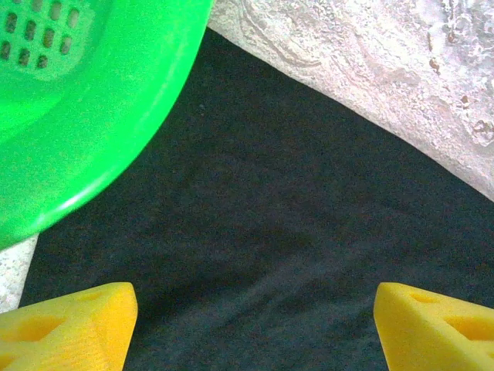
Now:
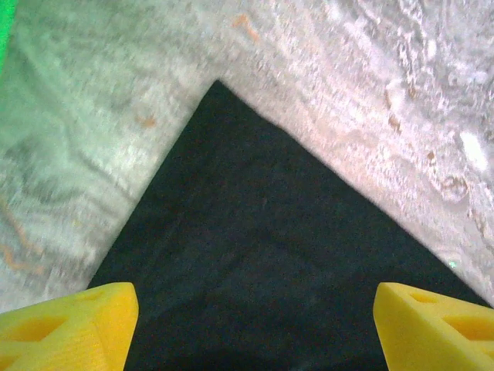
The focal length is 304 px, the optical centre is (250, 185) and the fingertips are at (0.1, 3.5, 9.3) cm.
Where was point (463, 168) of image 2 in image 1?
[492, 114]
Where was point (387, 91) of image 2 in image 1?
[430, 34]
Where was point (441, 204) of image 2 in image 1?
[471, 147]
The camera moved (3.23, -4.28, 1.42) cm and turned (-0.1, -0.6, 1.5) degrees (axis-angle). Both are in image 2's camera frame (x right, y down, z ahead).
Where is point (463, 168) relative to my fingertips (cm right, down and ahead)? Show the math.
In image 1: (492, 114)
Lens distortion: small
With the camera's turn undone = (492, 114) rotated by (0.1, 0.6, -1.5) degrees = (495, 106)
Disparity in y = 106 − 168 = -62 px
Pixels from centre = 106 − 185 = -79 px
Depth = (focal length × move down − pixels from centre × move ahead) ÷ disparity = (304 × (-4.28) − (-79) × 1.42) ÷ (-62) = (-1301.12 − (-112.18)) ÷ (-62) = -1188.94 ÷ (-62) = 19.2 cm
Right of the camera = (x − centre x) × depth ÷ focal length = (463 − 250) × 19.2 ÷ 304 = 13.5 cm
Down from the camera = (y − centre y) × depth ÷ focal length = (168 − 185) × 19.2 ÷ 304 = -1.1 cm
From the fingertips = (right, down, depth) − fingertips = (13.5, -1.1, 19.2) − (0.1, 3.5, 9.3) = (13.4, -4.6, 9.9) cm
Would closing now pinch that exact spot? no
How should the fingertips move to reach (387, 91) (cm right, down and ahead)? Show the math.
In image 1: (430, 34)
Lens distortion: small
With the camera's turn undone = (430, 34) rotated by (0.1, 0.6, -1.5) degrees = (430, 28)
Disparity in y = 28 − 91 = -63 px
Pixels from centre = 28 − 185 = -157 px
Depth = (focal length × move down − pixels from centre × move ahead) ÷ disparity = (304 × (-4.28) − (-157) × 1.42) ÷ (-63) = (-1301.12 − (-222.94)) ÷ (-63) = -1078.18 ÷ (-63) = 17.1 cm
Right of the camera = (x − centre x) × depth ÷ focal length = (387 − 250) × 17.1 ÷ 304 = 7.7 cm
Down from the camera = (y − centre y) × depth ÷ focal length = (91 − 185) × 17.1 ÷ 304 = -5.3 cm
From the fingertips = (right, down, depth) − fingertips = (7.7, -5.3, 17.1) − (0.1, 3.5, 9.3) = (7.6, -8.8, 7.8) cm
Would closing now pinch that exact spot? no
